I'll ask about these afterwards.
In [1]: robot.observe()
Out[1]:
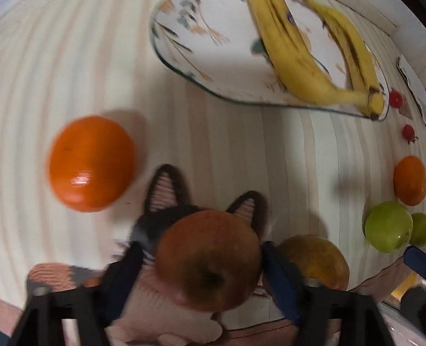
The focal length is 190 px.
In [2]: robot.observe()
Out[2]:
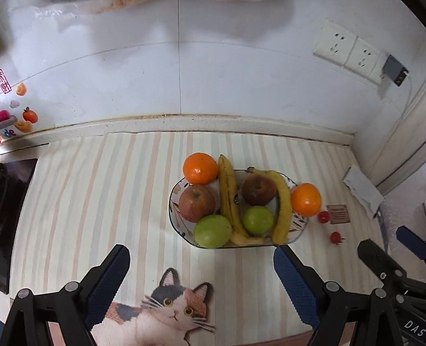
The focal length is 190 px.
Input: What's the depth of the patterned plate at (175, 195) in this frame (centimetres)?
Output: It's 35.3 centimetres away.
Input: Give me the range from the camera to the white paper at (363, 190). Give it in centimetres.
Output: Depth: 42.3 centimetres.
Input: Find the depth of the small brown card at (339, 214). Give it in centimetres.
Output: Estimated at 39.6 centimetres.
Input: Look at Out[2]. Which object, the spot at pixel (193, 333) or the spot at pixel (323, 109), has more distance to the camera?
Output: The more distant is the spot at pixel (323, 109).
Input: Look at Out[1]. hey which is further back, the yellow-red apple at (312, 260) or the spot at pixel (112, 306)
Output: Looks like the yellow-red apple at (312, 260).
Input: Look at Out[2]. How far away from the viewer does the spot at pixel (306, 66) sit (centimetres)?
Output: 33.6 centimetres, roughly.
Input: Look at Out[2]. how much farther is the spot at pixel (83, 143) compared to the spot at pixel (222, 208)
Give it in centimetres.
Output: The spot at pixel (83, 143) sits 10.3 centimetres further back.
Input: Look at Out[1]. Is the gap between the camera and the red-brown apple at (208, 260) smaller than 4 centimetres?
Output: No
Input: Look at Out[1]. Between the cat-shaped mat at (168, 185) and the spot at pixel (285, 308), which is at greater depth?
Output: The cat-shaped mat at (168, 185) lies farther out.
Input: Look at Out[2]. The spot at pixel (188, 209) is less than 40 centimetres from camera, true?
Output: Yes
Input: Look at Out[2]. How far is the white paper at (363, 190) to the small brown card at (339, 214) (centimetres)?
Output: Just about 12.9 centimetres.
